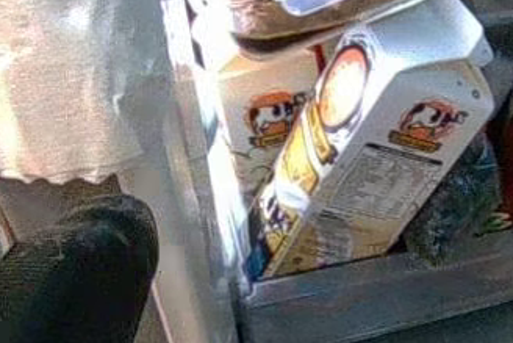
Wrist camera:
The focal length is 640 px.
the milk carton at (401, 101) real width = 89 mm
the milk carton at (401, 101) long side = 199 mm
